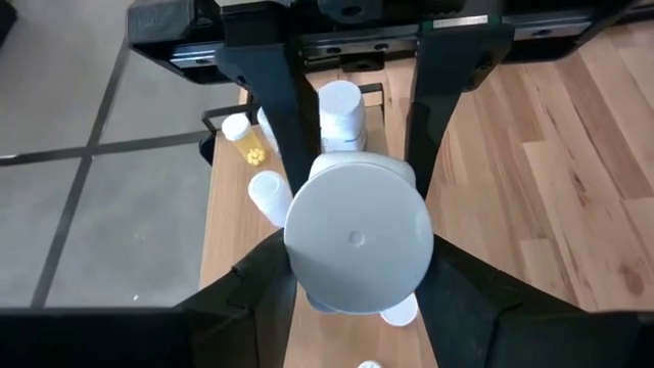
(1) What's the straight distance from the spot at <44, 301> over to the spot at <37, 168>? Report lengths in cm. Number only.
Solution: 77.6
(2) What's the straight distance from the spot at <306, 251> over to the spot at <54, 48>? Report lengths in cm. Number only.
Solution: 300.7
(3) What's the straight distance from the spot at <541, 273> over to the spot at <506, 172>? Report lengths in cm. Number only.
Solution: 14.2
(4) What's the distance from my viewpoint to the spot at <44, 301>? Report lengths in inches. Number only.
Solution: 56.1
